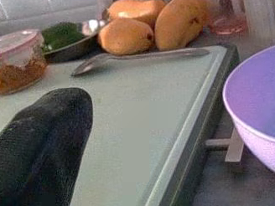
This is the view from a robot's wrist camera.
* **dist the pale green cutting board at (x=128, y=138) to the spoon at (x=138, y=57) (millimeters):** 164
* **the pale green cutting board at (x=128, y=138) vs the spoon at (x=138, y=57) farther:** spoon
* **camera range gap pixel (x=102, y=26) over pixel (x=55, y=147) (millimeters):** 480
